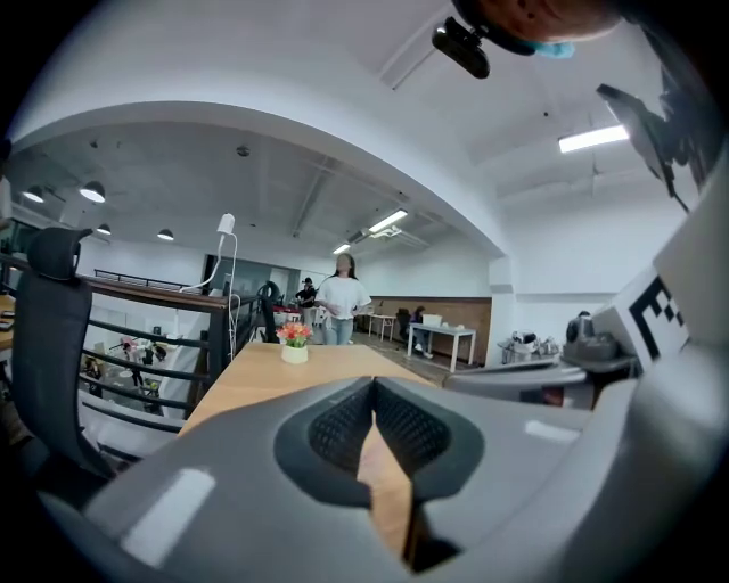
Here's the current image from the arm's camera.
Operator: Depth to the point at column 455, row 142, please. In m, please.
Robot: approx. 1.753 m
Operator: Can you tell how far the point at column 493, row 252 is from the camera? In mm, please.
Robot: approx. 2370 mm
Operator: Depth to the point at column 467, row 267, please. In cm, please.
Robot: approx. 327.0 cm
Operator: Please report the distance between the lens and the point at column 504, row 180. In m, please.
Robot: approx. 2.094 m
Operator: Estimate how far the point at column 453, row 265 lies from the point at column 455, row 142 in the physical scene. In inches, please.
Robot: approx. 94.6 in
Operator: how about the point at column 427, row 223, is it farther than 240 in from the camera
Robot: nope
